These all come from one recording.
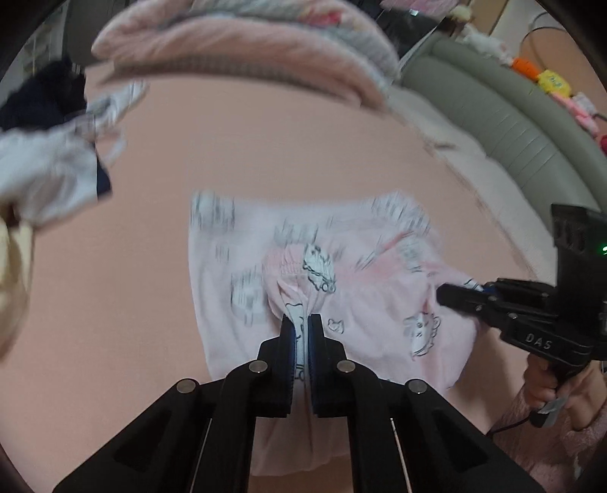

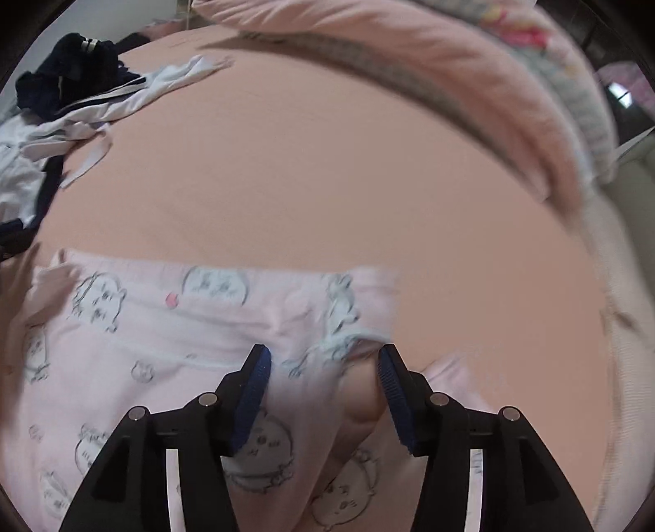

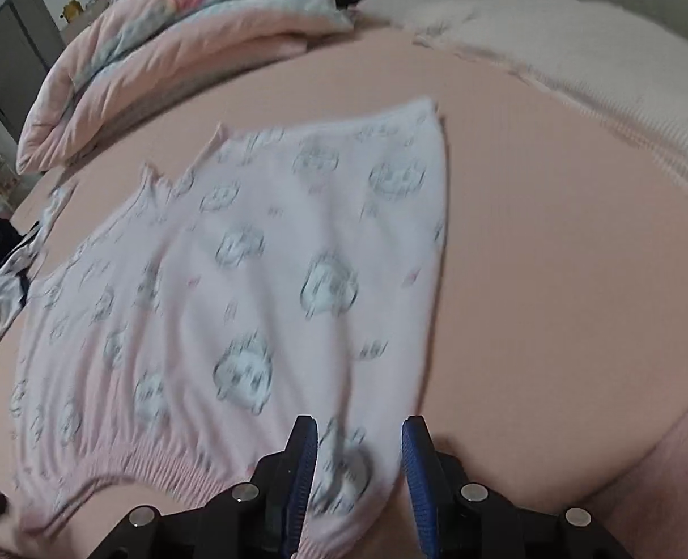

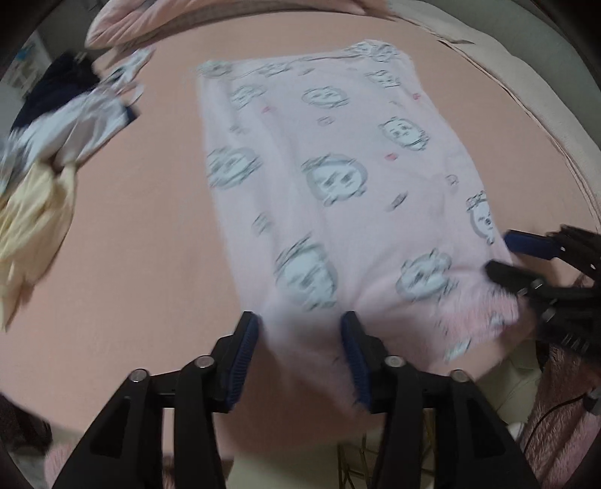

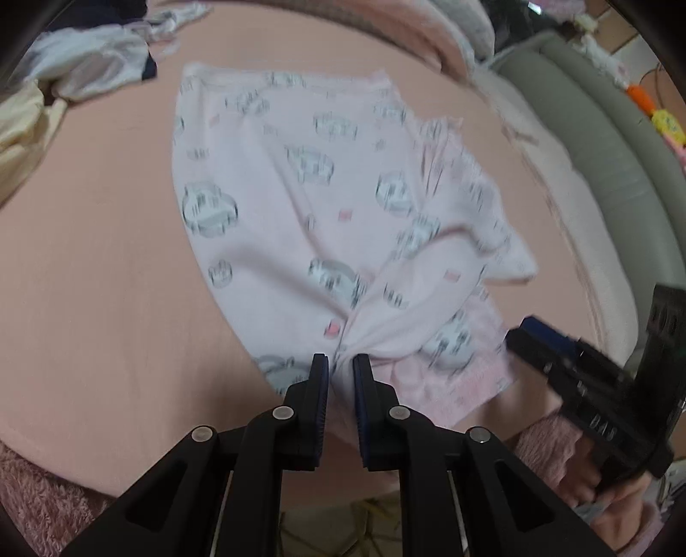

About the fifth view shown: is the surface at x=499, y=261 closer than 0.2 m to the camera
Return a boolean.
False
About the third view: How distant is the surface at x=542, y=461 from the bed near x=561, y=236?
Approx. 0.142 m.
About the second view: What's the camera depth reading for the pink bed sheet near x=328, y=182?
Approx. 0.196 m.
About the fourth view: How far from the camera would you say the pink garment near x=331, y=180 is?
Approx. 0.133 m.
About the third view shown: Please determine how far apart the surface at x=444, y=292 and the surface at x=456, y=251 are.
Approx. 0.032 m.
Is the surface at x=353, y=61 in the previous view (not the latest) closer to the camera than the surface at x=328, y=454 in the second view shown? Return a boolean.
False
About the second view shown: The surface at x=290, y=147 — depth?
Approx. 0.211 m.
